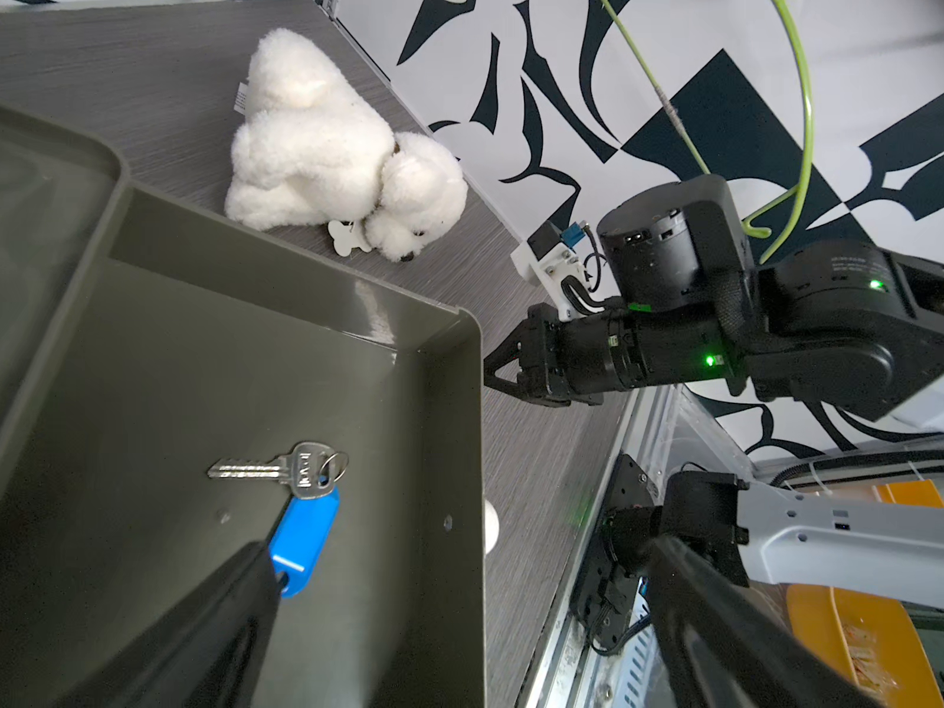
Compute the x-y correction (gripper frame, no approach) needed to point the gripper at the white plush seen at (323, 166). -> Left: 0.112 metres; up: 0.060 metres
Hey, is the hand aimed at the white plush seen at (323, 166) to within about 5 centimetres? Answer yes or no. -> No
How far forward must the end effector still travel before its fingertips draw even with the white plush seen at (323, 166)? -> Around 0.303 metres
